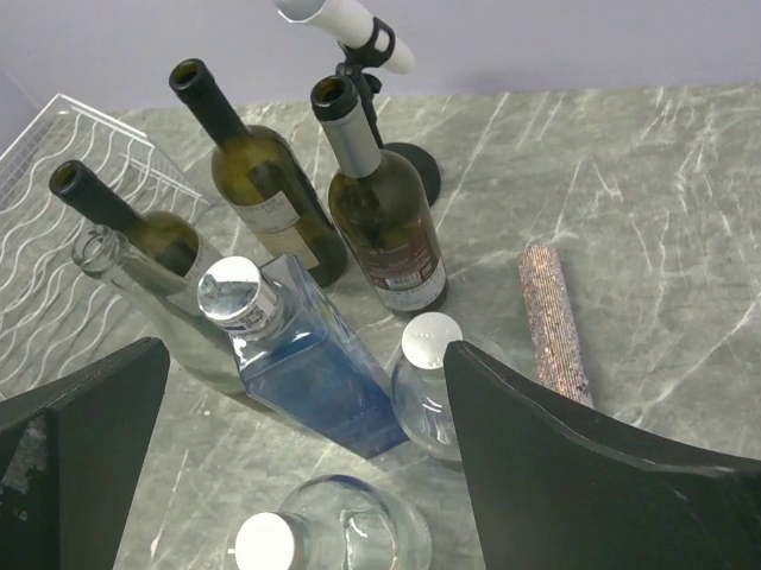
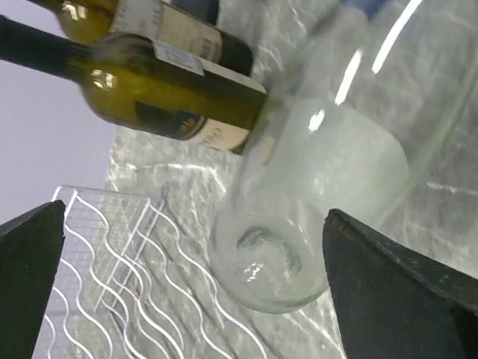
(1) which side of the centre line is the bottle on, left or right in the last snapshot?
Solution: left
